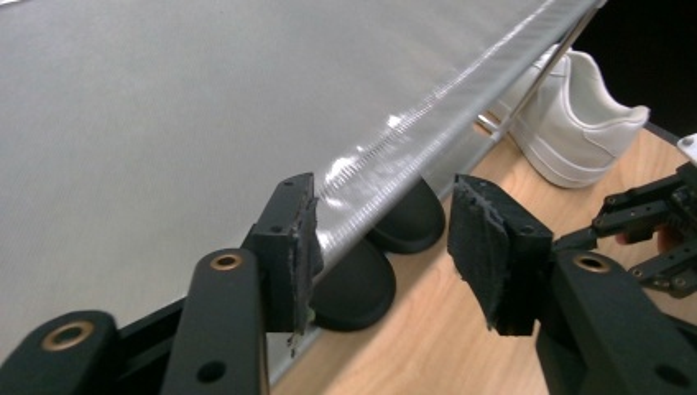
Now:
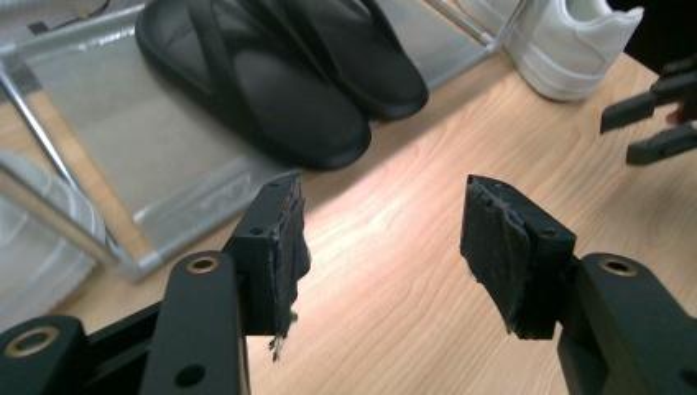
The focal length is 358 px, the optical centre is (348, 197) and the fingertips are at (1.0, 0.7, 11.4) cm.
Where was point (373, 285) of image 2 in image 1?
out of view
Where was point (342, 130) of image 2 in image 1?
[369, 285]
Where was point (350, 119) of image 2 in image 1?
[376, 273]
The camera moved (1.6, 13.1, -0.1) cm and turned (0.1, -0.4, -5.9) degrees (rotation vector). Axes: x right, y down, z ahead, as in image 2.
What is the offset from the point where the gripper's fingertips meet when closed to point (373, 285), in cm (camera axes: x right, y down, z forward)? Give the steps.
Match in image 1: out of view, so can't triangulate
Estimated depth ≈ 27.9 cm
Right of the camera = (x − centre x) × depth ÷ focal length = (373 − 348) × 27.9 ÷ 358 = 1.9 cm
Down from the camera = (y − centre y) × depth ÷ focal length = (285 − 197) × 27.9 ÷ 358 = 6.9 cm
From the fingertips = (right, down, depth) − fingertips = (1.9, 6.9, 27.9) − (1.0, 0.7, 11.4) = (0.9, 6.2, 16.5) cm
Between the fingers? no
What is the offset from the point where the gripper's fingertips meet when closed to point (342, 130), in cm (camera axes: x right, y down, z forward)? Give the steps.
Match in image 1: (369, 285)
Lens distortion: small
Without the rotation = (369, 285) rotated by (-0.1, 0.4, 5.9) degrees = (362, 288)
Parallax in y = 288 − 130 = 158 px
Pixels from centre = 288 − 197 = 91 px
Depth = (focal length × move down − pixels from centre × move ahead) ÷ parallax = (358 × 13.1 − 91 × (-0.1)) ÷ 158 = (4689.8 − (-9.1)) ÷ 158 = 4698.9 ÷ 158 = 29.7 cm
Right of the camera = (x − centre x) × depth ÷ focal length = (342 − 348) × 29.7 ÷ 358 = -0.5 cm
Down from the camera = (y − centre y) × depth ÷ focal length = (130 − 197) × 29.7 ÷ 358 = -5.6 cm
From the fingertips = (right, down, depth) − fingertips = (-0.5, -5.6, 29.7) − (1.0, 0.7, 11.4) = (-1.5, -6.3, 18.3) cm
Between the fingers? no
